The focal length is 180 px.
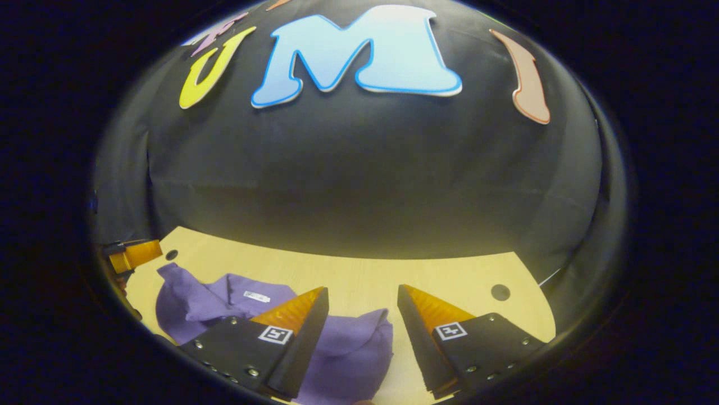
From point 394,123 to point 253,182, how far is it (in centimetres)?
29.0

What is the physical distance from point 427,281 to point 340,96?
0.389 m

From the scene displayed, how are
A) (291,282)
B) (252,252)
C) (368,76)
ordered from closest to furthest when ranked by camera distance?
(368,76) → (291,282) → (252,252)

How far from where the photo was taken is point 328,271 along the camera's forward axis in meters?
0.332

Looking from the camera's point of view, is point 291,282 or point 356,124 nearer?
point 356,124

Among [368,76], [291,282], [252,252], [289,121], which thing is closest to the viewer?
[368,76]

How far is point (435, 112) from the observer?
21.9cm

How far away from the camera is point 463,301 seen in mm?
240

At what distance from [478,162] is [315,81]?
0.310m

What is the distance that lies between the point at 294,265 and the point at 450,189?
346mm

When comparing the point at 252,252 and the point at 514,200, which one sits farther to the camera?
the point at 252,252

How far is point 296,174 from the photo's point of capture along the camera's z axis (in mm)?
297

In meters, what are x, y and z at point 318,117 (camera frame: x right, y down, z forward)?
(-0.067, -0.160, 0.248)

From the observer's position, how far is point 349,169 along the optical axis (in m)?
0.282

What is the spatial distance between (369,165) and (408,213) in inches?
4.60

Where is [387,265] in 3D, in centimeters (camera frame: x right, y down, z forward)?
(5.4, 13.5, 34.6)

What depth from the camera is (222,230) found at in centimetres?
39.7

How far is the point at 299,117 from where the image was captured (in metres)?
0.251

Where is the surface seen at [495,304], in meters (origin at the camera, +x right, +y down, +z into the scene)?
(0.248, 0.203, 0.213)

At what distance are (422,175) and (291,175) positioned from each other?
22.3 centimetres

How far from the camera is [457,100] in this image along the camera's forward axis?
20.3 centimetres

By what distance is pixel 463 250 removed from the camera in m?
0.339

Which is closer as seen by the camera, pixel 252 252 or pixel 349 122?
pixel 349 122
